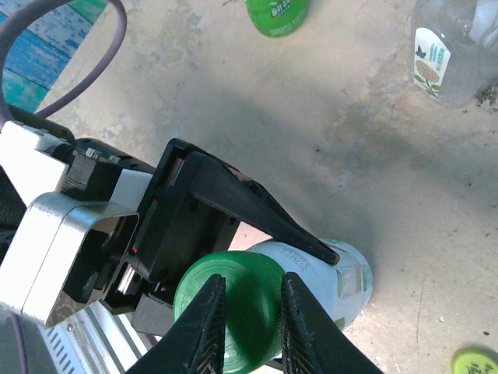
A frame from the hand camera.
(1) Please determine the vector pointing from the gripper's fingertips to the green bottle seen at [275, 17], with components in centimetres along the camera axes (x forward, y right, z up).
Solution: (23.8, 2.8, 21.7)
